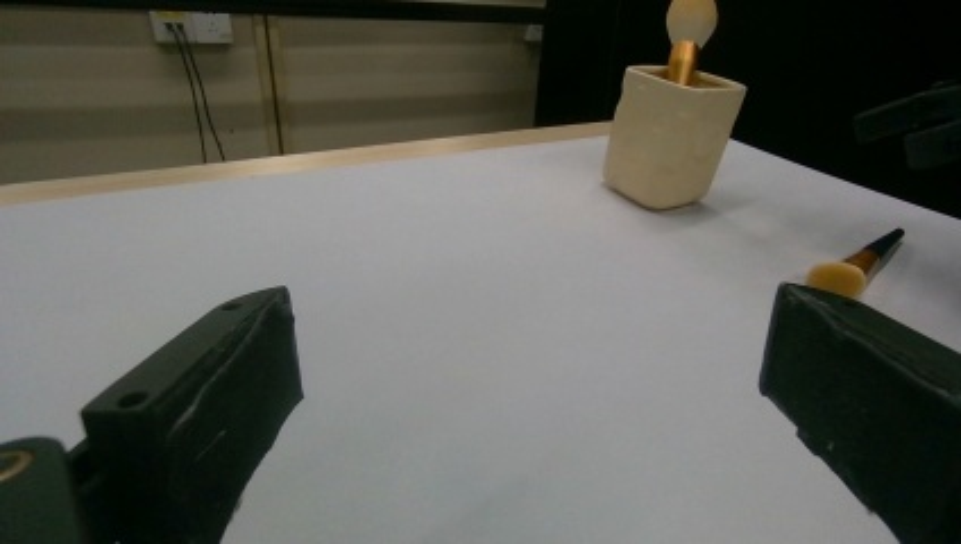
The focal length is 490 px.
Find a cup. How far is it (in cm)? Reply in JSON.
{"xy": [672, 137], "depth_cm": 40.3}
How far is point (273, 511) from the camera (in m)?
0.181
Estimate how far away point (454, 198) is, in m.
0.425
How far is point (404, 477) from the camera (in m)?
0.199
